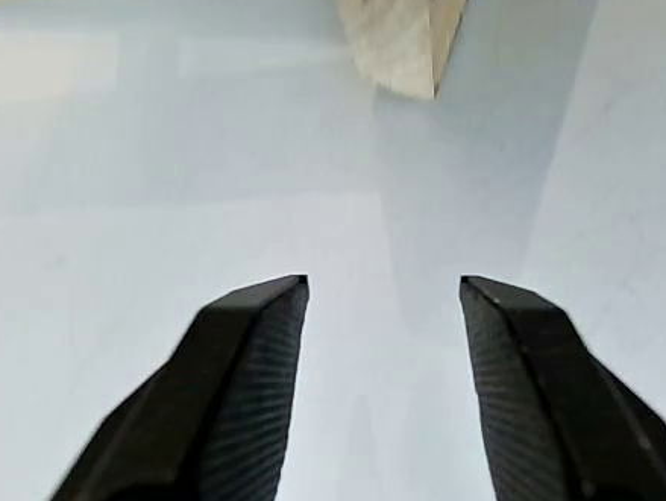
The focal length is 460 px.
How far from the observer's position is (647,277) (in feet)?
0.36

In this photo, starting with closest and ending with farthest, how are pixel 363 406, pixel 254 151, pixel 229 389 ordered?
pixel 229 389 < pixel 363 406 < pixel 254 151

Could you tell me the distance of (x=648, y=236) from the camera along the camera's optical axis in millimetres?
113

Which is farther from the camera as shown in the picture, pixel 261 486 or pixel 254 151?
pixel 254 151

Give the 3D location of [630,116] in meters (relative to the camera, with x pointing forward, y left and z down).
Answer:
(0.123, -0.084, -0.038)

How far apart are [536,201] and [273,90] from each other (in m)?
0.10

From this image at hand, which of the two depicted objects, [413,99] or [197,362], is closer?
[197,362]

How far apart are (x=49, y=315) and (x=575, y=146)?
17.8 cm

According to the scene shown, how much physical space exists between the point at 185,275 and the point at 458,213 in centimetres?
8.8

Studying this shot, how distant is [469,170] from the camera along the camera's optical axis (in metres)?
0.13

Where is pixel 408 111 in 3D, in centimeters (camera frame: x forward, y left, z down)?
(14.5, -2.4, -4.4)

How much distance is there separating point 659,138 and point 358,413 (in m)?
0.11

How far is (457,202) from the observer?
0.436 feet

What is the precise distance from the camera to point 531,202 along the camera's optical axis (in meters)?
0.13

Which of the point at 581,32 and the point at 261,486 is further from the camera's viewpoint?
the point at 581,32

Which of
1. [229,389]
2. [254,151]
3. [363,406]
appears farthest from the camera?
[254,151]

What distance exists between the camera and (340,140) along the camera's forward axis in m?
0.15

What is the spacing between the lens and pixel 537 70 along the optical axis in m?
0.14

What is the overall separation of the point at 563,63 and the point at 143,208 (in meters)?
0.14

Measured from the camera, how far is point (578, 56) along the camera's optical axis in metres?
0.13

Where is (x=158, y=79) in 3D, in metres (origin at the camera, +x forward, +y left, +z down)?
(0.183, 0.065, -0.065)

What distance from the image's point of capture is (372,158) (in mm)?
144

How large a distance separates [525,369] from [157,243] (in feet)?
0.43
